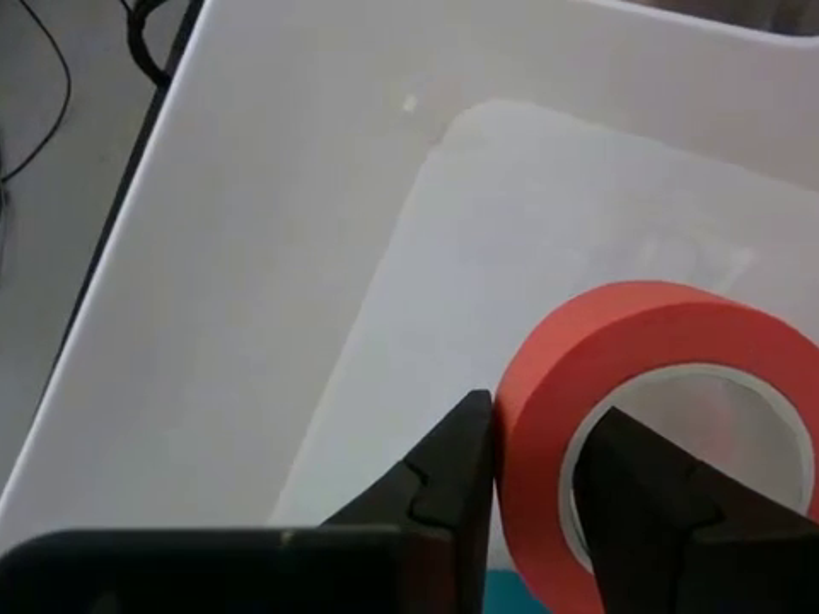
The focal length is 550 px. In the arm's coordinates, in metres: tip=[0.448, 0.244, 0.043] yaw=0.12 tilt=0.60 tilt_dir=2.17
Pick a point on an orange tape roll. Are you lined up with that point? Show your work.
Orange tape roll: pixel (638, 330)
Going straight down, the gripper lands at: (526, 408)
Gap right in the picture ≈ 0.023 m
Gap up in the picture ≈ 0.012 m
Picture right, in the arm's axes = (cos(yaw), sin(yaw)) = (cos(0.12), sin(0.12)) = (0.993, 0.120)
Picture up, in the arm's axes = (-sin(yaw), cos(yaw)) = (-0.120, 0.993)
Move = gap right × picture right + gap up × picture up = 0.023 × (0.993, 0.120) + 0.012 × (-0.120, 0.993) = (0.021, 0.015) m
New position = tip + move = (0.448, 0.244) + (0.021, 0.015) = (0.469, 0.259) m
Distance to move = √(0.021² + 0.015²) = 0.026 m
Lined up (within 0.02 m)? 0.026 ≥ 0.02, so no
